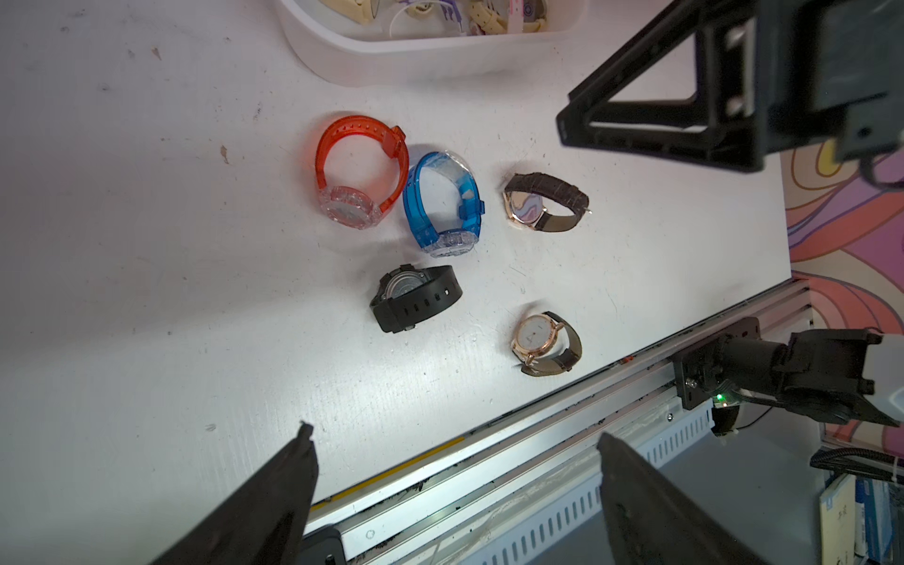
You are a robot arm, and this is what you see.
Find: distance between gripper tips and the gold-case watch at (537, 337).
198mm

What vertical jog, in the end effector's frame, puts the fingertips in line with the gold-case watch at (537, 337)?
down: 82mm

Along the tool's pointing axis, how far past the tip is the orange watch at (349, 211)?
146mm

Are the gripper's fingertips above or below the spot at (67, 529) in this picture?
above

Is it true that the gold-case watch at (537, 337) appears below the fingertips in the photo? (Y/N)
N

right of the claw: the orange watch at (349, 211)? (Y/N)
N

